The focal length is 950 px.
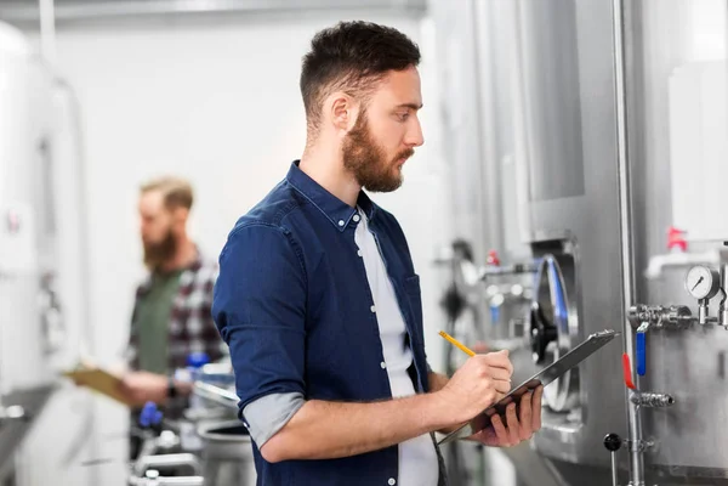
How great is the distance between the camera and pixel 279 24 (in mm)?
5086

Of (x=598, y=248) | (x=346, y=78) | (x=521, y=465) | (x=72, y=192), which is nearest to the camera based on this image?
(x=346, y=78)

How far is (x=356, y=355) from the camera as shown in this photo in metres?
1.32

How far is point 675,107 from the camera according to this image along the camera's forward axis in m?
1.40

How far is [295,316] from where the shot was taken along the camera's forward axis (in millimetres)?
1244

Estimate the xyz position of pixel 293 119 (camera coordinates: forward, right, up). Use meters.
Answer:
(5.06, -0.38, 0.66)

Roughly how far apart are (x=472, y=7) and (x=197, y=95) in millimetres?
2702

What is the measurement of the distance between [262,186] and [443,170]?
1489 mm

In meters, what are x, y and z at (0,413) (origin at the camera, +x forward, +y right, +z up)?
(3.29, -1.26, -0.59)

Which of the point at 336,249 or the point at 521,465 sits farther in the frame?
the point at 521,465

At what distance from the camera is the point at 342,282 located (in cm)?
132

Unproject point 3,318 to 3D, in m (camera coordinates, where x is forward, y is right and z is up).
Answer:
(3.41, -1.29, -0.27)

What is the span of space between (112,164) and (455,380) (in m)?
4.07

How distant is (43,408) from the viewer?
411 cm

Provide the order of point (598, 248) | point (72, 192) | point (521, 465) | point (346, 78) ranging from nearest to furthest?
point (346, 78) → point (598, 248) → point (521, 465) → point (72, 192)

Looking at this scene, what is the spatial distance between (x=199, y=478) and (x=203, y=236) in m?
2.66

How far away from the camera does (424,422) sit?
1.24 metres

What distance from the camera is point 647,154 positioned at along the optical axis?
4.96ft

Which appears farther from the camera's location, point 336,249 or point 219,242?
point 219,242

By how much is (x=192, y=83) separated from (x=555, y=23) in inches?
138

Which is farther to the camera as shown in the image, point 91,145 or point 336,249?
point 91,145

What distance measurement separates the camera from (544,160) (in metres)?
1.87

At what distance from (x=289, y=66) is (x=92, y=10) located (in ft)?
3.41
